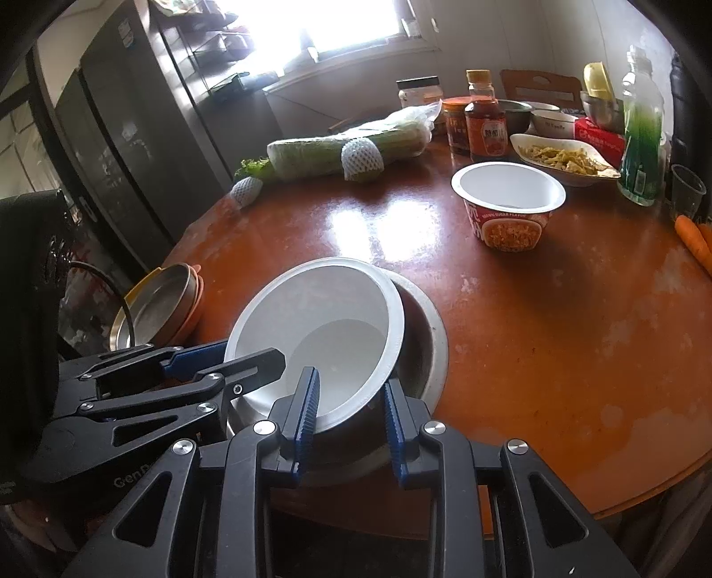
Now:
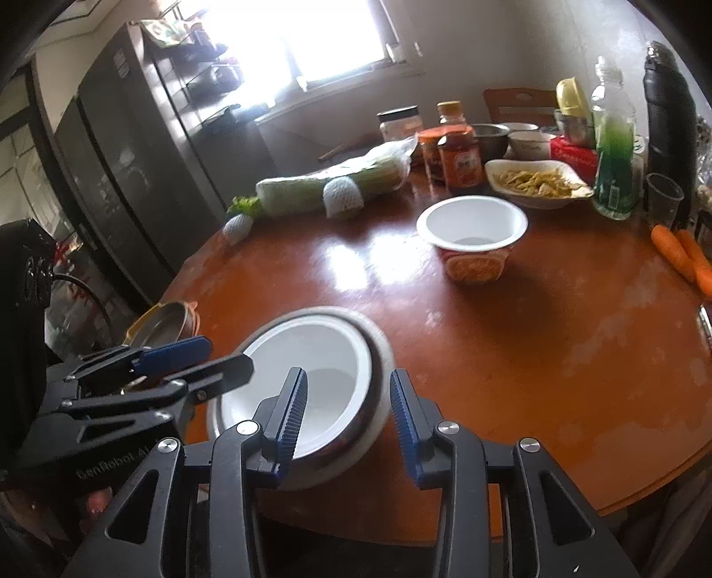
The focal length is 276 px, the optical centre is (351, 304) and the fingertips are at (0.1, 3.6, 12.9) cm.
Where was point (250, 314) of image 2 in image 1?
[259, 278]
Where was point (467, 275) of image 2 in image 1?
[505, 240]
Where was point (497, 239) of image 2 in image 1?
[534, 205]
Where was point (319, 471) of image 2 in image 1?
[346, 466]
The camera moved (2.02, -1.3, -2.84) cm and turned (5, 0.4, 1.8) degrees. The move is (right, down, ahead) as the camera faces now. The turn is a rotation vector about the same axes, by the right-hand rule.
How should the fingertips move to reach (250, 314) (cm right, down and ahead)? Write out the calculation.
In image 1: (259, 278)
Lens distortion: small
Without the rotation = (259, 278) rotated by (-5, -0.4, -1.8) degrees = (257, 305)
Shift in y = 305 - 314 = -9 px, too small to triangulate
Estimated depth ≈ 33.2 cm
Right of the camera ≈ -12.8 cm
Down from the camera ≈ 1.3 cm
From the fingertips = (right, down, depth) - fingertips = (-12.8, 1.3, 33.2) - (0.1, 3.6, 12.9) = (-12.9, -2.3, 20.3) cm
Between the fingers? no
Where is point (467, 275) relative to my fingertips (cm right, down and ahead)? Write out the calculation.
In image 1: (505, 240)
Lens distortion: too large to triangulate
Estimated depth ≈ 24.1 cm
Right of the camera ≈ 10.9 cm
Down from the camera ≈ -2.7 cm
From the fingertips = (right, down, depth) - fingertips = (10.9, -2.7, 24.1) - (0.1, 3.6, 12.9) = (10.8, -6.3, 11.2) cm
Between the fingers? no
